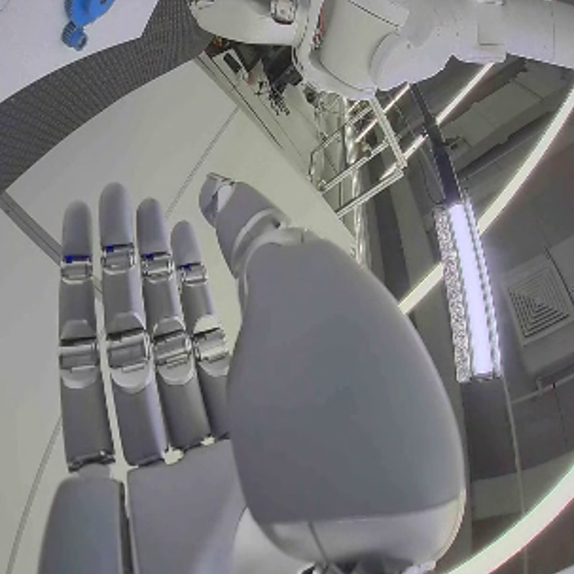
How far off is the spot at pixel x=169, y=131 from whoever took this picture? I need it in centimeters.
Approx. 108.9 cm.
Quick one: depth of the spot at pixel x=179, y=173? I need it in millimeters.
Approx. 1195 mm.
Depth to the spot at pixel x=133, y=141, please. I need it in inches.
Approx. 37.3 in.
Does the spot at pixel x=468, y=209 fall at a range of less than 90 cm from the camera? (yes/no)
Yes.
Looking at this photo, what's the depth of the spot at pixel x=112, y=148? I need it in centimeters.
Approx. 87.3 cm.
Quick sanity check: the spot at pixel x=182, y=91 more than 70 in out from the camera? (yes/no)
No.
